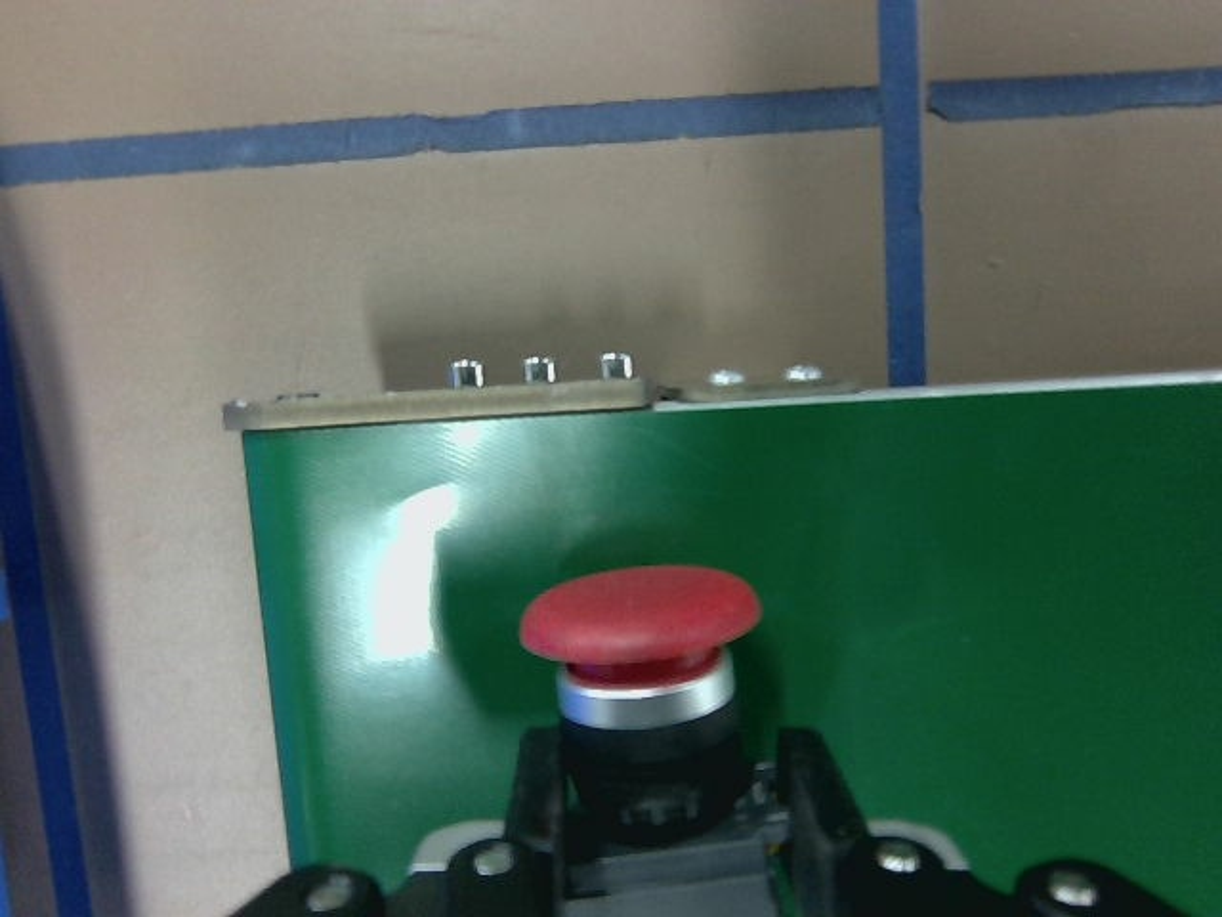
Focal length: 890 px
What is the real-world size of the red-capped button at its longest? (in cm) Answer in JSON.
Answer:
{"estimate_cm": 4.3}
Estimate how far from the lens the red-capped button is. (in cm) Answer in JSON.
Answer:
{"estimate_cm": 15.2}
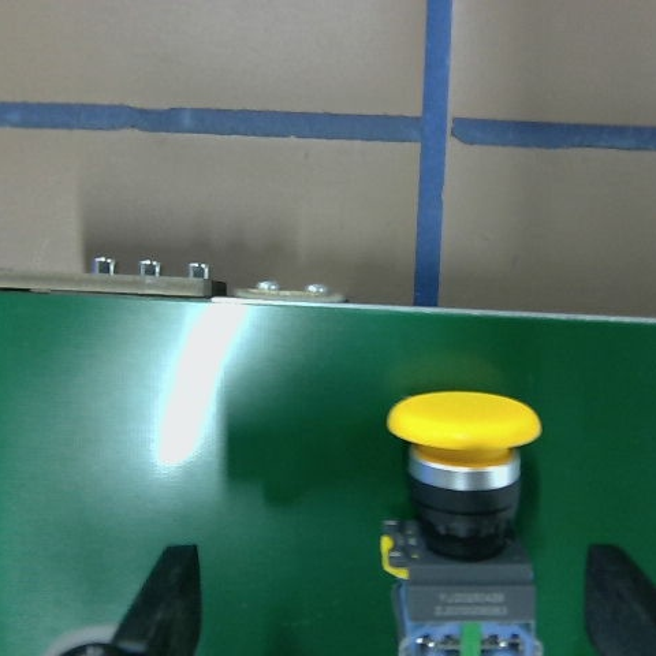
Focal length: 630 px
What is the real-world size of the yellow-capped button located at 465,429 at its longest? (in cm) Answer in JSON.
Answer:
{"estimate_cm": 4.3}
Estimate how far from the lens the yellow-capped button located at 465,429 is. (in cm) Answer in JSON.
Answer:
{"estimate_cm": 17.6}
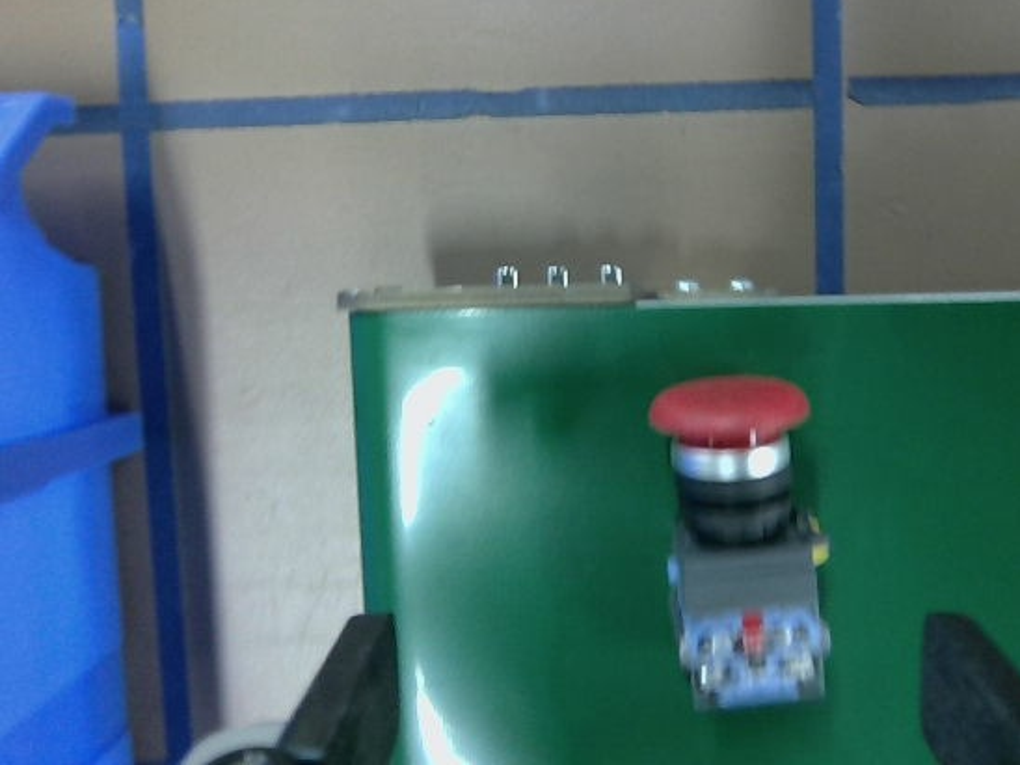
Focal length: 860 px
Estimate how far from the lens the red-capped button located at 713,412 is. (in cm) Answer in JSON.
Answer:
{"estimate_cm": 22.9}
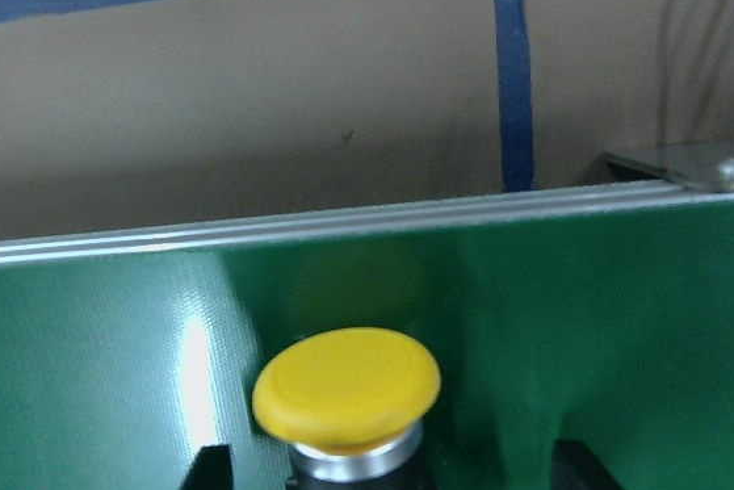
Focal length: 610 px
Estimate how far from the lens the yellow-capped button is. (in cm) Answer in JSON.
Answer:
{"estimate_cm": 12.7}
